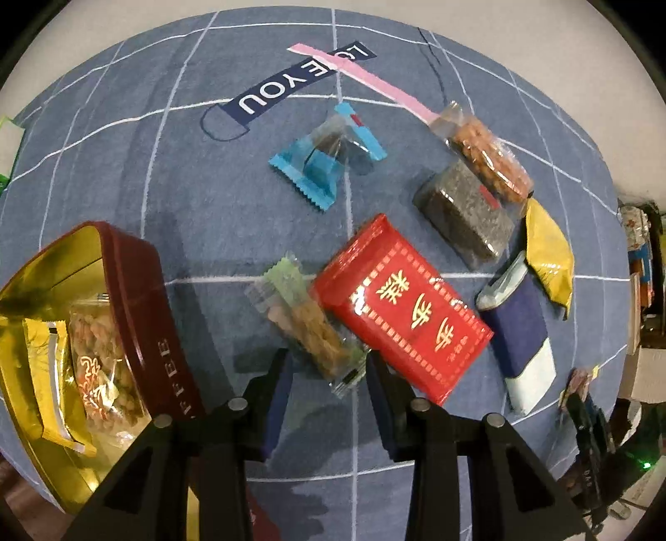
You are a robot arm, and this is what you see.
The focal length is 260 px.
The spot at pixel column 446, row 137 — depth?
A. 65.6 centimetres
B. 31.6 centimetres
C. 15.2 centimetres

C

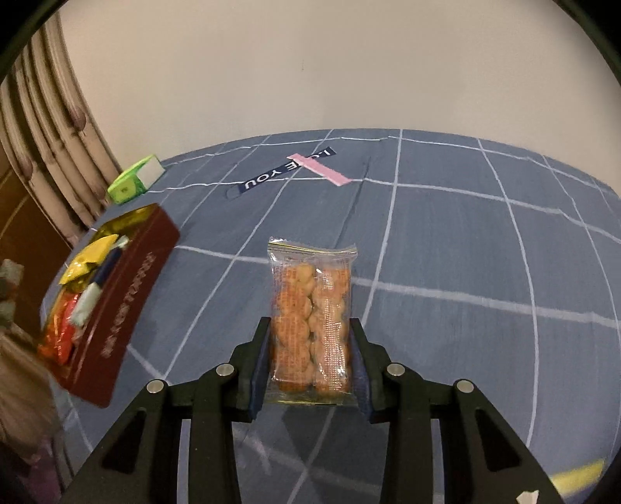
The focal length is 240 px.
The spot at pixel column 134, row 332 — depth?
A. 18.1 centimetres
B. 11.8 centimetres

A

